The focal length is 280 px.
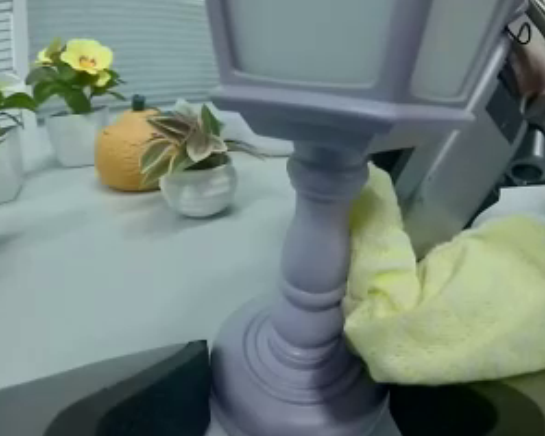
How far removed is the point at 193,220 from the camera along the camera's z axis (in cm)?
22.3

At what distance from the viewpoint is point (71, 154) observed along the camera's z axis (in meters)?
0.309

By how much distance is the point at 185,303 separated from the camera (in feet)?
0.481

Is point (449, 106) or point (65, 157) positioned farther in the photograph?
point (65, 157)

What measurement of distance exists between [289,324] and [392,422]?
63 mm

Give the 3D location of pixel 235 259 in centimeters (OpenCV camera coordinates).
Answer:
(-2.4, 2.7, 18.1)

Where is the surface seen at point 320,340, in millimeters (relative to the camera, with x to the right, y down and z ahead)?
(15, 40, 85)

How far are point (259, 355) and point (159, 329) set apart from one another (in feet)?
0.208

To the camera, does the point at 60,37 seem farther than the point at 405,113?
Yes

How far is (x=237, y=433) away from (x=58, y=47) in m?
0.391

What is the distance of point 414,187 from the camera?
0.080 m

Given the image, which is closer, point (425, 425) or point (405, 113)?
point (405, 113)

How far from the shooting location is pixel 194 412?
0.078 m

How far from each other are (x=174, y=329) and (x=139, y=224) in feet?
0.366

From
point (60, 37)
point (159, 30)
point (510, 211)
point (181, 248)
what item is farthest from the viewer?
point (159, 30)

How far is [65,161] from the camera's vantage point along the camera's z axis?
314mm

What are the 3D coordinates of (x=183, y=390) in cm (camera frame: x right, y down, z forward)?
(-2.6, 5.0, 7.3)

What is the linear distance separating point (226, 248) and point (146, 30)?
0.784 meters

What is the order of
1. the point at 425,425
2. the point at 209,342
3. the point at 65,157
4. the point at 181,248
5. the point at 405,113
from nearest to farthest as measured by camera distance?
the point at 405,113, the point at 425,425, the point at 209,342, the point at 181,248, the point at 65,157

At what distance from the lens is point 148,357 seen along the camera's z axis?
72 mm

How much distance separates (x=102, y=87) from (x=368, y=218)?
350 millimetres

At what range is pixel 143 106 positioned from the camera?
0.259 m

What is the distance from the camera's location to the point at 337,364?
3.68 inches
